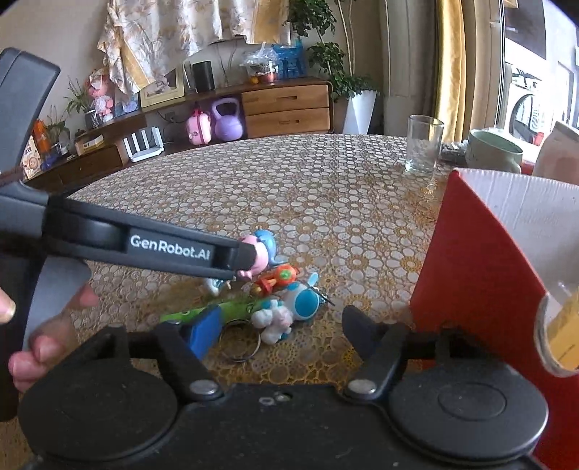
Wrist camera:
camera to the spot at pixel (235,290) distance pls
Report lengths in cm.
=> 20.1 centimeters.
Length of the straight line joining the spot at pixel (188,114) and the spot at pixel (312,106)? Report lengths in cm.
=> 79.3 centimeters.
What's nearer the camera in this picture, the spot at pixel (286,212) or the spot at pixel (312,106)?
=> The spot at pixel (286,212).
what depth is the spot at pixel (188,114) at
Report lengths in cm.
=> 152.8 centimeters.
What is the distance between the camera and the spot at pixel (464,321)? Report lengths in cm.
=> 10.4 centimeters.
